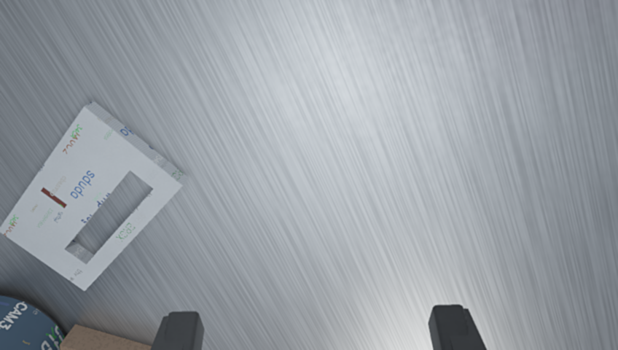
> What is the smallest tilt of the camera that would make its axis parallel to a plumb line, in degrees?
30°.
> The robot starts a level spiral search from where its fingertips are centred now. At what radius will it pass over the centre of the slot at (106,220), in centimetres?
14.3 cm.
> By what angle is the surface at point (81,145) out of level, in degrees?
0°.
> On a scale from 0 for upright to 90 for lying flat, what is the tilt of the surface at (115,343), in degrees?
0°.
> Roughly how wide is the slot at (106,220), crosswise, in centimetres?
1.5 cm.
